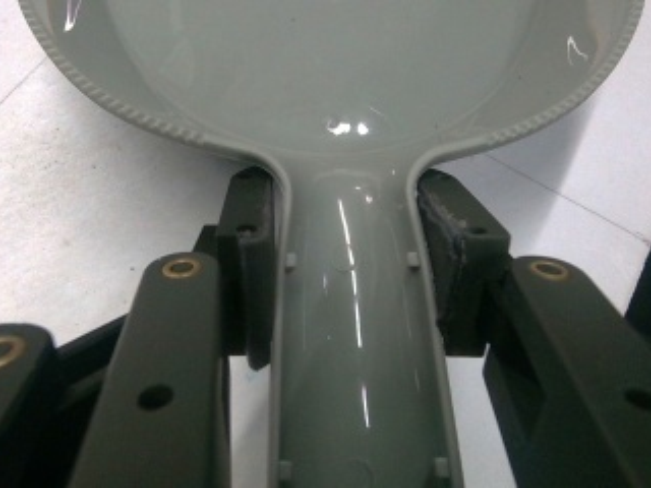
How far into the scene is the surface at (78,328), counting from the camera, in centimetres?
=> Estimated at 11.9 centimetres.
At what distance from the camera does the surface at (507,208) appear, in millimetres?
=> Roughly 138 millimetres from the viewpoint.
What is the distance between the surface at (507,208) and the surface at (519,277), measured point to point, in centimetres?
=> Estimated: 7.0 centimetres.
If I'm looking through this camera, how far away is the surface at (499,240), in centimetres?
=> I'd say 7.8 centimetres.
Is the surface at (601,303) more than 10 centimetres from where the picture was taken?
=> no
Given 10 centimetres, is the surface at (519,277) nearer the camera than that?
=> yes
